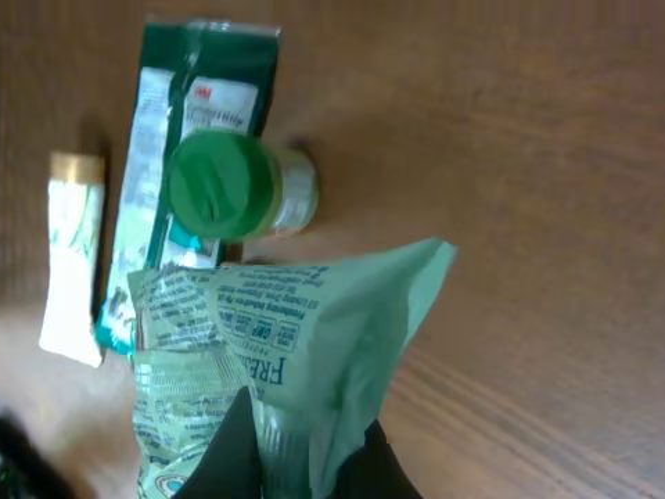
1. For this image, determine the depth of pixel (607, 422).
24.9 cm
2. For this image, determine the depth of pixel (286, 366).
7.7 cm
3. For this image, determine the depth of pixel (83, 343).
43.0 cm
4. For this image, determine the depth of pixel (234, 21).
34.6 cm
